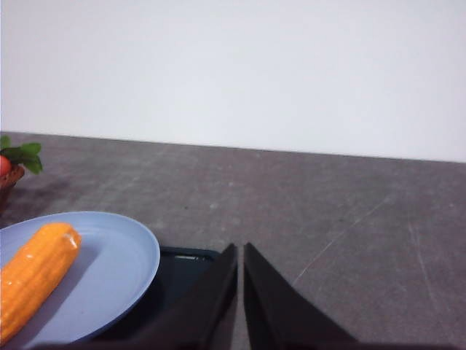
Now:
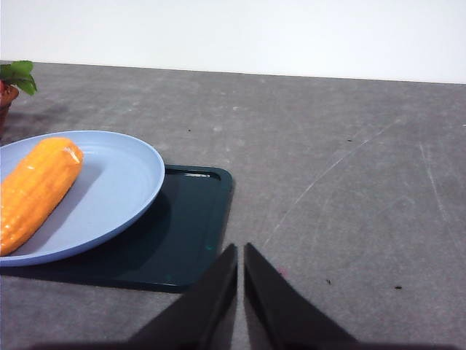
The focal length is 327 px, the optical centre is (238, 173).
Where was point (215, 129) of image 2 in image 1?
[211, 206]
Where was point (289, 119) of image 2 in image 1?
[282, 197]
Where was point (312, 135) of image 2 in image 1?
[305, 215]
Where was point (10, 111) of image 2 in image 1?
[14, 188]
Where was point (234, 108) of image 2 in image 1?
[230, 184]
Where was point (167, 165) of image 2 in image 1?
[162, 248]
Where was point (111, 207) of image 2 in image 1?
[104, 295]
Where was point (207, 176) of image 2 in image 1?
[202, 258]
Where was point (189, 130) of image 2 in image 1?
[186, 207]
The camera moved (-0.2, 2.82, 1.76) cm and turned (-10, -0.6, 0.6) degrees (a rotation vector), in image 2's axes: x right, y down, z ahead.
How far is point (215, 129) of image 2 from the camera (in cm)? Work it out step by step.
Match in image 1: (211, 206)
Lens distortion: small
Without the rotation = (211, 206) rotated by (10, 0.6, -0.6) degrees = (215, 149)
Shift in y = 149 − 129 = 20 px
Pixels from centre = 149 − 173 = -24 px
Depth = (focal length × move down − pixels from centre × move ahead) ÷ shift = (327 × 2.82 − (-24) × 1.76) ÷ 20 = (922.14 − (-42.24)) ÷ 20 = 964.38 ÷ 20 = 48.2 cm
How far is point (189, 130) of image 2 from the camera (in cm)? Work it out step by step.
Match in image 1: (186, 207)
Lens distortion: small
Without the rotation = (186, 207) rotated by (10, 0.6, -0.6) degrees = (190, 150)
Shift in y = 150 − 130 = 20 px
Pixels from centre = 150 − 173 = -23 px
Depth = (focal length × move down − pixels from centre × move ahead) ÷ shift = (327 × 2.82 − (-23) × 1.76) ÷ 20 = (922.14 − (-40.48)) ÷ 20 = 962.62 ÷ 20 = 48.1 cm
